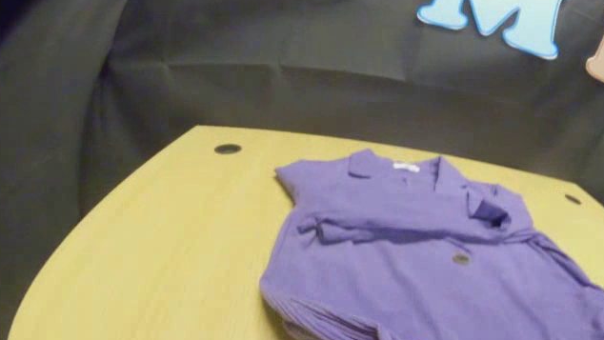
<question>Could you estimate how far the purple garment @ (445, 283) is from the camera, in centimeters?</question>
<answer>29.2 cm.</answer>
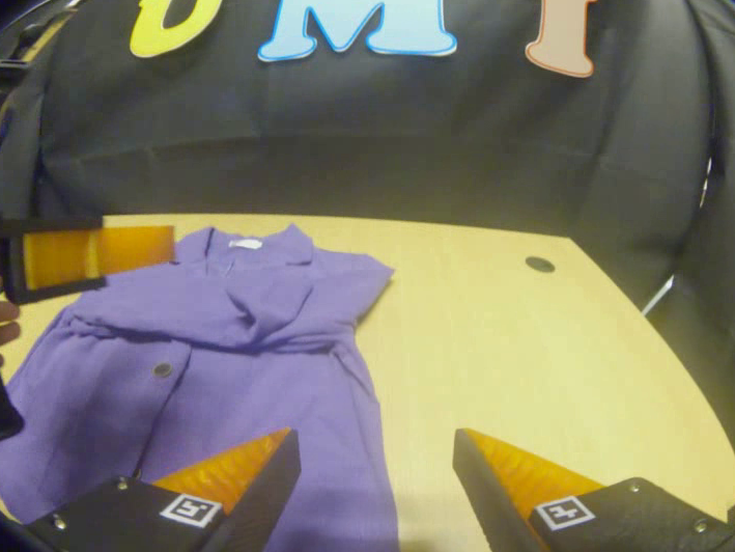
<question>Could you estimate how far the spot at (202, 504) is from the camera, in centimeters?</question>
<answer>6.4 cm.</answer>
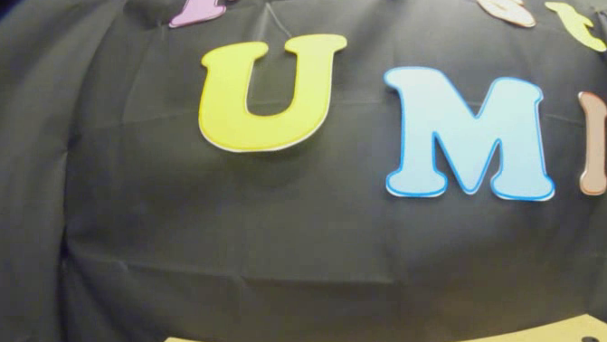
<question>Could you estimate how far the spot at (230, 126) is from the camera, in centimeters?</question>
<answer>61.3 cm.</answer>
